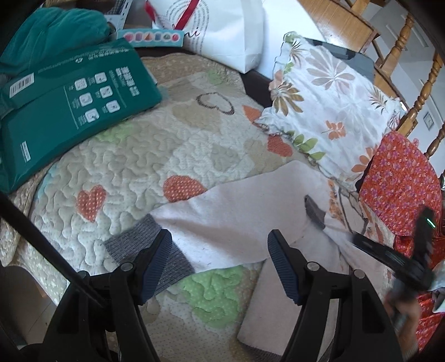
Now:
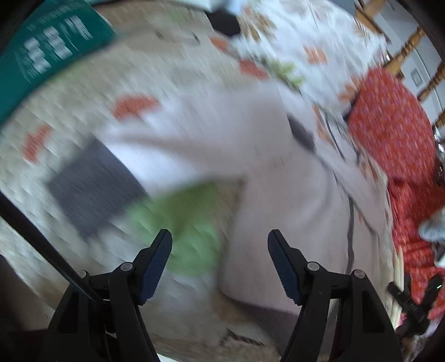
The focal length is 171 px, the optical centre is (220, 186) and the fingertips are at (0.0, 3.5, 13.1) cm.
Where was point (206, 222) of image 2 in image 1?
[233, 292]
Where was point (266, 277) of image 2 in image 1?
[270, 332]
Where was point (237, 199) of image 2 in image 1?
[257, 276]
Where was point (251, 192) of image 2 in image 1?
[269, 270]
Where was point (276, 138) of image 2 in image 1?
[293, 221]
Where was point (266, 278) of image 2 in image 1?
[270, 333]
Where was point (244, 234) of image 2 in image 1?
[259, 301]
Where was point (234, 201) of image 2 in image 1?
[255, 278]
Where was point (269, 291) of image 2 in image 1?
[271, 341]
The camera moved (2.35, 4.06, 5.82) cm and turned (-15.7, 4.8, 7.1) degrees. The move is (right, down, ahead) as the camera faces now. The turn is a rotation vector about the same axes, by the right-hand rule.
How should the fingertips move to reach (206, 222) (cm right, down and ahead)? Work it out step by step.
Match in image 1: (233, 292)
Lens distortion: too large to triangulate
Estimated depth ≈ 14.2 cm
Right of the camera = (x - centre x) × depth / focal length = (206 - 220) × 14.2 / 171 = -1.2 cm
Down from the camera = (y - centre y) × depth / focal length = (222 - 186) × 14.2 / 171 = 3.0 cm
Offset = (right, down, depth) - fingertips = (-1.2, 3.0, 14.2) - (0.0, 3.5, 13.1) = (-1.2, -0.5, 1.1) cm
Is that point where the fingertips would close? maybe
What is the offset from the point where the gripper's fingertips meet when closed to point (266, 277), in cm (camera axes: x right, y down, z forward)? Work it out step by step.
Match in image 1: (270, 332)
Lens distortion: too large to triangulate
Estimated depth ≈ 14.3 cm
Right of the camera ≈ 4.5 cm
Down from the camera ≈ 8.7 cm
Offset = (right, down, depth) - fingertips = (4.5, 8.7, 14.3) - (0.0, 3.5, 13.1) = (4.5, 5.2, 1.2) cm
Is that point where the fingertips would close? no
